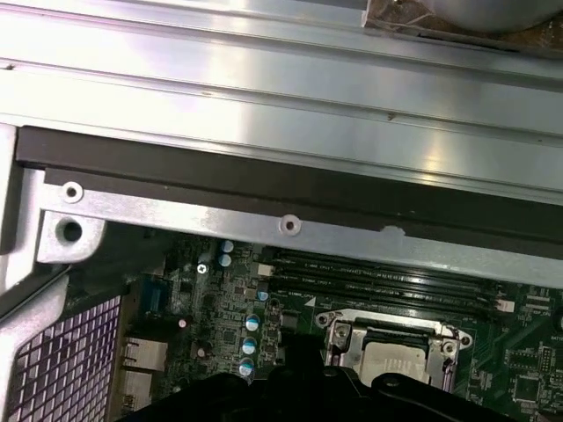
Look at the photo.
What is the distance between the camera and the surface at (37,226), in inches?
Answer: About 3.1 in.
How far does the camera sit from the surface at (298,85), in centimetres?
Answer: Somewhere near 25.7 cm.
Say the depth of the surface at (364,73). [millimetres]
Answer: Roughly 257 mm from the viewpoint.
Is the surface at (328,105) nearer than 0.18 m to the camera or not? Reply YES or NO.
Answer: NO
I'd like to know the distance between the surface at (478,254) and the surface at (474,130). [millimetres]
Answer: I'd say 217 mm.
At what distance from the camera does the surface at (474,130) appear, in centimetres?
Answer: The camera is 25.8 cm from the surface at (474,130).
